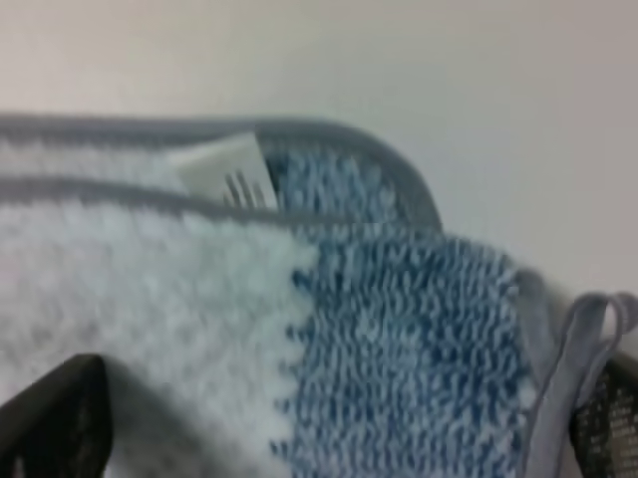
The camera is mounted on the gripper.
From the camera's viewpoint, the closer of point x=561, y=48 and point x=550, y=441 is point x=550, y=441.
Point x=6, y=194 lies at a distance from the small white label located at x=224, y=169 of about 1.9 in.
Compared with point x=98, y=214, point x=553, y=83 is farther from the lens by 1.0 in.
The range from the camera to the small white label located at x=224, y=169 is 5.6 in.
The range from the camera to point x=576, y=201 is 6.0 in.
